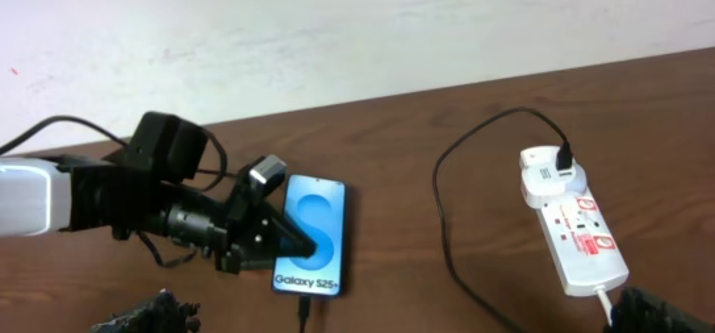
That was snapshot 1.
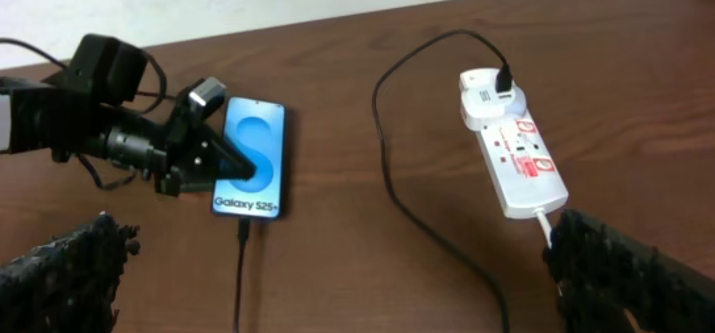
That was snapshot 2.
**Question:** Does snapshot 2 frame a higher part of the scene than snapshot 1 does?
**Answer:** no

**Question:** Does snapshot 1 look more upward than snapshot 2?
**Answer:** yes

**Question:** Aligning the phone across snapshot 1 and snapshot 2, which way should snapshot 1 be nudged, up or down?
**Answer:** up

